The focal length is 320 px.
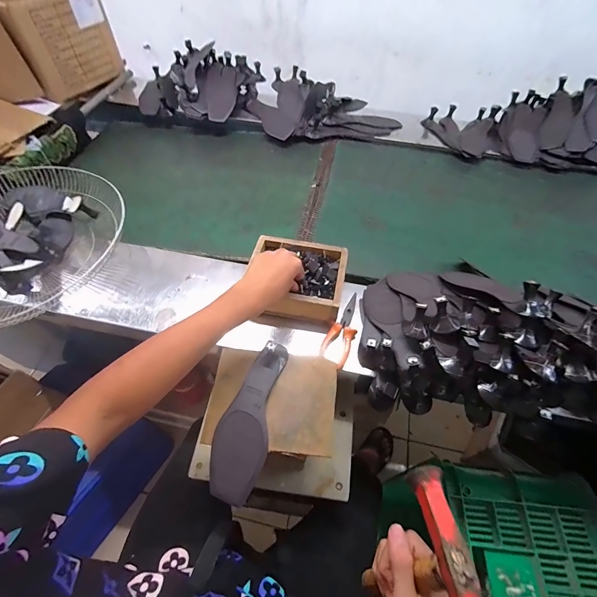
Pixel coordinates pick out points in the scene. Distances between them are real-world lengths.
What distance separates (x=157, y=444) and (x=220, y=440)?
2.388 ft

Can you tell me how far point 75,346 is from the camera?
1083 mm

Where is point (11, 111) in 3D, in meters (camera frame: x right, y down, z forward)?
(-0.872, -0.562, 0.998)

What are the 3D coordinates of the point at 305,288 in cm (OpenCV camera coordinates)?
(1.3, -1.6, 58.0)

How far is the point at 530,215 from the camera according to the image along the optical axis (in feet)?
2.766

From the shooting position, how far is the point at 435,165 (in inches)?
35.30

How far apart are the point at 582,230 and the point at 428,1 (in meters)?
1.429

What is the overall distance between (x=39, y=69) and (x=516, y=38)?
199.8cm

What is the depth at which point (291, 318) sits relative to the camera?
58.9 centimetres

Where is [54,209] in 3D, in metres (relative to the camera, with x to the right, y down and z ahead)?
(-0.538, -0.193, 0.716)

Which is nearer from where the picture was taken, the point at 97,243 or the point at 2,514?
the point at 2,514

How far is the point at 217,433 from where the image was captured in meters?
0.444

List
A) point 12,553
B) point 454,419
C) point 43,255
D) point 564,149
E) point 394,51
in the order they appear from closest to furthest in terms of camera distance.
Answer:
point 12,553 → point 43,255 → point 564,149 → point 454,419 → point 394,51

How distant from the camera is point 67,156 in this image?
0.969 meters

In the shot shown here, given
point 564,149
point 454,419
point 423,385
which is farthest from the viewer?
point 454,419

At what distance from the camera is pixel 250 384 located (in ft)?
1.568

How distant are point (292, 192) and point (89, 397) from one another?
0.655 meters

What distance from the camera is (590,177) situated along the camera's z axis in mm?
885

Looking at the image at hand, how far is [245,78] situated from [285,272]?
0.899 m

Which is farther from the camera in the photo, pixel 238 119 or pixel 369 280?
pixel 238 119

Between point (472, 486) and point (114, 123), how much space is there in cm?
146.7

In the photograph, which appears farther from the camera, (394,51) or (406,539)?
(394,51)

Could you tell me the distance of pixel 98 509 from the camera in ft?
2.875
